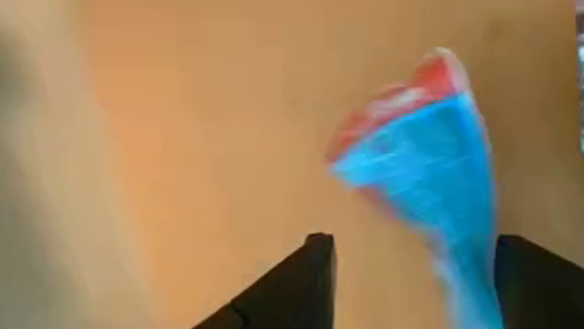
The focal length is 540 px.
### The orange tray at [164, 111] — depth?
17.8 centimetres

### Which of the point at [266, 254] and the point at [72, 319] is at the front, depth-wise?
the point at [266, 254]

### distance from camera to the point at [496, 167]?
14.0 centimetres

